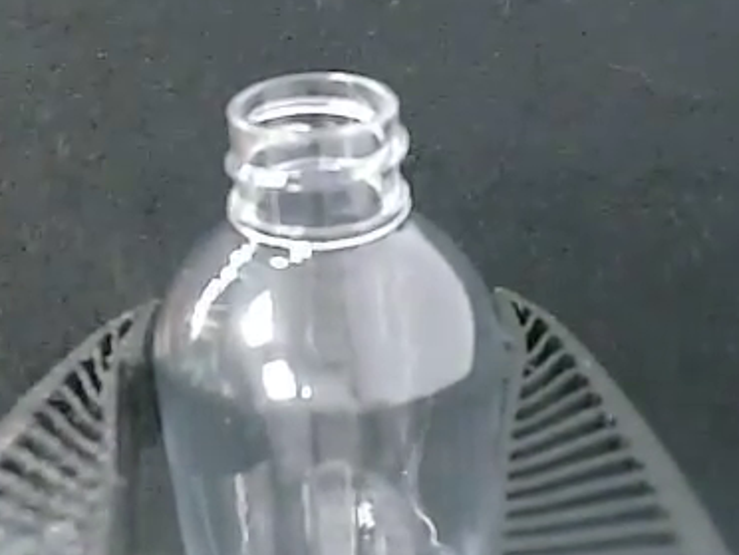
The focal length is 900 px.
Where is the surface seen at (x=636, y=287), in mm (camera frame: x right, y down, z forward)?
(70, 2, 241)

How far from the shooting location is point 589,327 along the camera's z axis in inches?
9.36

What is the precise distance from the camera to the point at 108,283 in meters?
0.25

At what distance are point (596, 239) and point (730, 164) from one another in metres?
0.04

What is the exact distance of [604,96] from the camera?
0.867 feet

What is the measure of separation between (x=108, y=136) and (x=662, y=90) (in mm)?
165

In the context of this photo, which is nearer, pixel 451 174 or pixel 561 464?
pixel 561 464

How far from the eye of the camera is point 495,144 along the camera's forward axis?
26.0cm

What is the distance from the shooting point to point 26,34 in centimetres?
28.8

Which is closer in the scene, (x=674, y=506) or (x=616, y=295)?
(x=674, y=506)

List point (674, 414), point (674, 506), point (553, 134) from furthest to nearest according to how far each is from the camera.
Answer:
point (553, 134) → point (674, 414) → point (674, 506)

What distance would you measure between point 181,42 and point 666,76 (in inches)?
5.85

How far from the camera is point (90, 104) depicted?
27.5 cm

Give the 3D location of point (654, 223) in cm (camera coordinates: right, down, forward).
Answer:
(7.7, -1.5, 24.8)

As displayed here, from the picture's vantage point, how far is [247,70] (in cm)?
27.6

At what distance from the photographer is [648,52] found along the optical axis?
269 mm

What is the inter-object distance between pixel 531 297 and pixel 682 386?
0.138 ft

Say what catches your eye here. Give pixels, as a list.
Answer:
- uncapped bottle (316,404)
